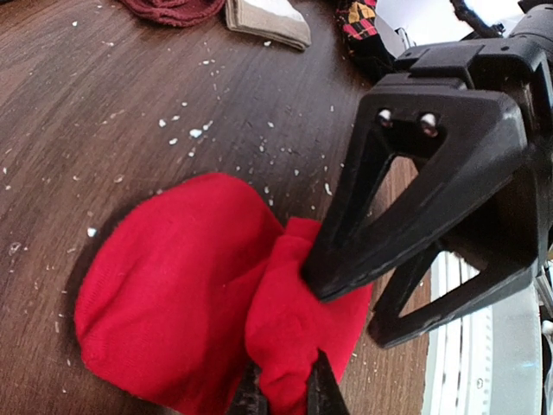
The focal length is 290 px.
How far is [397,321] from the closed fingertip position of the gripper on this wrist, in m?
0.050

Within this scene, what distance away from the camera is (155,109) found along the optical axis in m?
0.111

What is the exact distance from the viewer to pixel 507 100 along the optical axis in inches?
2.10

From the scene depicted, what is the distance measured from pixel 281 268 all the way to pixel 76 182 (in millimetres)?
77

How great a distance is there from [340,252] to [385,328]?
0.171ft

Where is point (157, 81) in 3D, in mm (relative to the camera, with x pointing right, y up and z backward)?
(-59, 62, -116)

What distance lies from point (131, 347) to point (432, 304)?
0.362 ft

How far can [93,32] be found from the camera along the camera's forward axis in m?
0.102

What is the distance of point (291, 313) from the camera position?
3.21 inches

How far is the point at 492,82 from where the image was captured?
6.8cm

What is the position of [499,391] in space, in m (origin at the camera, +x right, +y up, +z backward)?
(0.237, -0.193, -0.218)

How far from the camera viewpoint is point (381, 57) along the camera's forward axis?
23.8 centimetres

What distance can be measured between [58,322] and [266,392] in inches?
2.60

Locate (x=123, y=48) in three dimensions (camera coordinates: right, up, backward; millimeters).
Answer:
(-78, 81, -110)

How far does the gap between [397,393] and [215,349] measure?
0.381ft

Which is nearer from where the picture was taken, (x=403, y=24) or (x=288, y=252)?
(x=288, y=252)

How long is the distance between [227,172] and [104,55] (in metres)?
0.083

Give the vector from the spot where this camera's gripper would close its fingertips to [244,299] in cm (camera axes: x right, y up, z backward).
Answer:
(-1.5, 2.4, -0.2)

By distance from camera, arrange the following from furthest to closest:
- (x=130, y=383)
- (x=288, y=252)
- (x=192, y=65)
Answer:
(x=192, y=65), (x=288, y=252), (x=130, y=383)

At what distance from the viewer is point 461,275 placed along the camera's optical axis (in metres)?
0.228

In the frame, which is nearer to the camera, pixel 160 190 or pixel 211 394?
pixel 211 394

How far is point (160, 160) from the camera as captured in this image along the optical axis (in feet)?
0.346

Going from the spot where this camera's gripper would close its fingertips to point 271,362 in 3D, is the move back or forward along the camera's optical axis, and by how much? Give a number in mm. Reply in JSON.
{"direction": "back", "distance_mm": 22}

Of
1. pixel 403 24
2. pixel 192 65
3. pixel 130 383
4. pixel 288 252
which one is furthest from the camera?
pixel 403 24

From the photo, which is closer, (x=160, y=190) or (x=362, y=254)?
(x=362, y=254)

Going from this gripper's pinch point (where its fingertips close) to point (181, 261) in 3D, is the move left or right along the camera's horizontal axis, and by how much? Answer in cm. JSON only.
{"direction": "left", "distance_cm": 3.4}

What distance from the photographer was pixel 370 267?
77 mm
